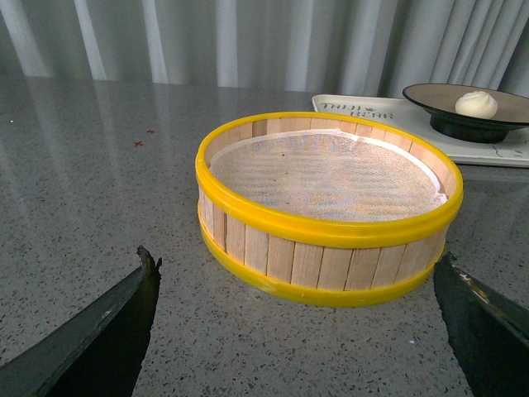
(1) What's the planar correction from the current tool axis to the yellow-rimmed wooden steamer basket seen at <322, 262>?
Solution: 28 mm to the right, then 65 mm down.
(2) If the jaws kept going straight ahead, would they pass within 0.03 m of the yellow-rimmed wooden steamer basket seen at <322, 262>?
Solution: No.
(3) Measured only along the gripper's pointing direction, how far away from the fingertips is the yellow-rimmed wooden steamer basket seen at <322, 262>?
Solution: 82 mm.
